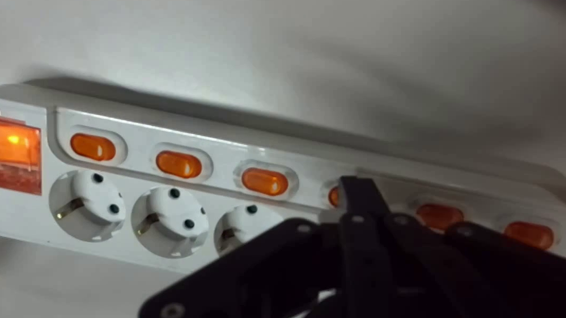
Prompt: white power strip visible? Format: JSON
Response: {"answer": true}

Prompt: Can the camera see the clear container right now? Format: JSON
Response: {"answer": false}

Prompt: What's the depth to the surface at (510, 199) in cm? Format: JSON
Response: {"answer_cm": 18.2}

